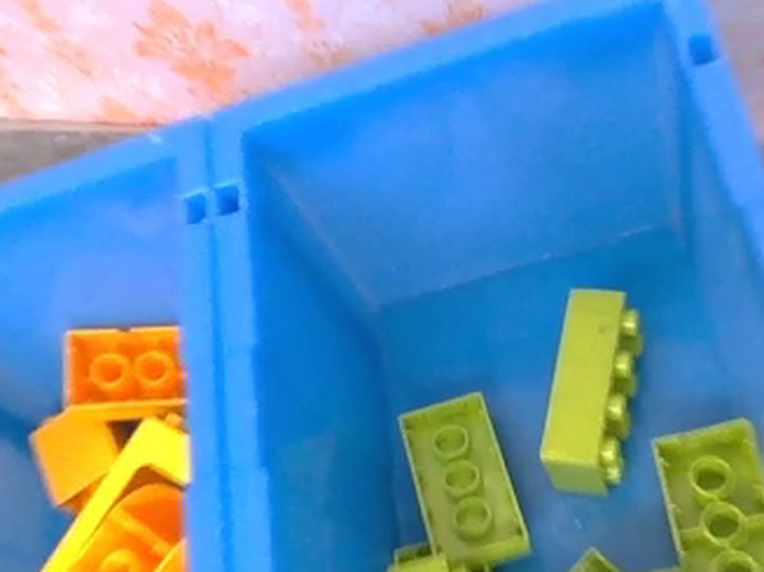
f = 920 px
- If a person has spotted the lime green lego located at 589,419, is looking rightward in the picture the right advice for finding the small green brick located at 718,498?
- yes
- With x set to the small green brick located at 718,498's center column, would img[:, x:] contain the lime green lego located at 589,419's center?
- no
